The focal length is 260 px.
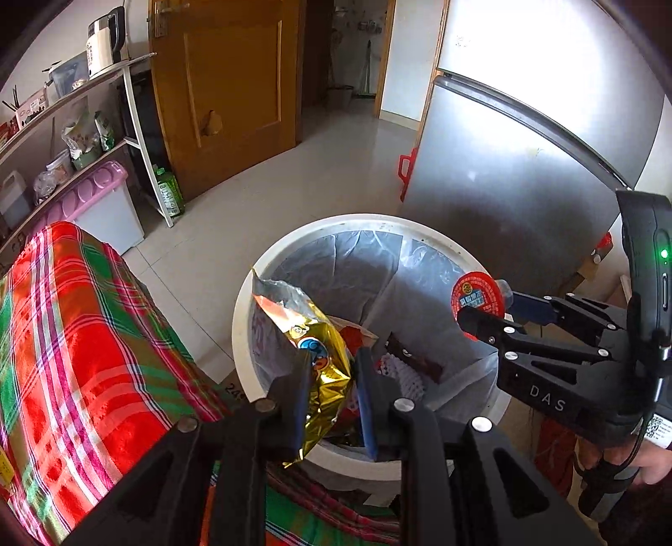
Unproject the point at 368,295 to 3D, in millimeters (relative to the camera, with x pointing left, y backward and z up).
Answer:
(-47, -338, -9)

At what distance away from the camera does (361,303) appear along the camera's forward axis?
1.145 feet

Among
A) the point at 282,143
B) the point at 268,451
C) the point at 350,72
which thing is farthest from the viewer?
the point at 350,72

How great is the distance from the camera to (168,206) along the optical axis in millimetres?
876

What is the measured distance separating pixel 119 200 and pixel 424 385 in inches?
41.13

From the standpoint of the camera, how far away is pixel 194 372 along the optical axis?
209mm

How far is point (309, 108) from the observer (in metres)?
2.027

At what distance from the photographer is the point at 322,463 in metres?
0.128

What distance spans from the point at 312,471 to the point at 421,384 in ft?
0.573

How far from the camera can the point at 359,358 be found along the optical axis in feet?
0.355

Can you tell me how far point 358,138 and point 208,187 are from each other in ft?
3.597

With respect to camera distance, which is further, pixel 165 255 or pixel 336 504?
pixel 165 255

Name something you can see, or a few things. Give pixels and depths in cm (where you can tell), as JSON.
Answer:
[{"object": "gold snack bag", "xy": [323, 358], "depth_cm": 11.3}, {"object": "red-and-green plaid cloth", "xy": [84, 335]}, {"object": "dark bar-shaped wrapper", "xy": [415, 361], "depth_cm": 30.1}]

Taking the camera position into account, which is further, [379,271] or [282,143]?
[282,143]

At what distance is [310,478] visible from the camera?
0.180 m

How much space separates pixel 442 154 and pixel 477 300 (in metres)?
0.459

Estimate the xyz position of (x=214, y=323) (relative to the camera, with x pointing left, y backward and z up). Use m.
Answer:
(0.344, -0.697, -0.101)

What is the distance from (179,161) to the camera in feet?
2.822
